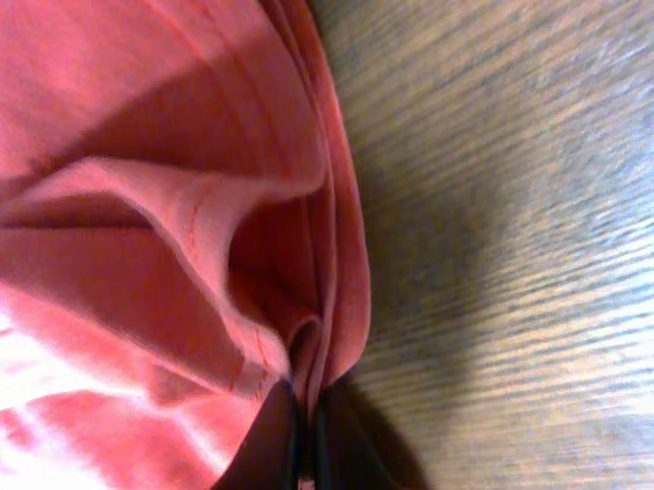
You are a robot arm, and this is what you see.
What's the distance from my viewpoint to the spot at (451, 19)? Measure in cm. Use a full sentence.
The distance from the camera to the spot at (451, 19) is 7 centimeters.
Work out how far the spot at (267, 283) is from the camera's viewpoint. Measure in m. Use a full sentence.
The estimated depth of the spot at (267, 283) from the camera is 0.10 meters.
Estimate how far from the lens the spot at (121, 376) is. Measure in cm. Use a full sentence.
Along the camera's viewing axis, the spot at (121, 376) is 12 centimeters out.
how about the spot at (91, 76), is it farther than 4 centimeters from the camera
yes
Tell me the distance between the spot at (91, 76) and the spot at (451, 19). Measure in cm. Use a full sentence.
Between the spot at (91, 76) and the spot at (451, 19), the distance is 8 centimeters.
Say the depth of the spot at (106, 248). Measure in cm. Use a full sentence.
The spot at (106, 248) appears at a camera distance of 11 centimeters.
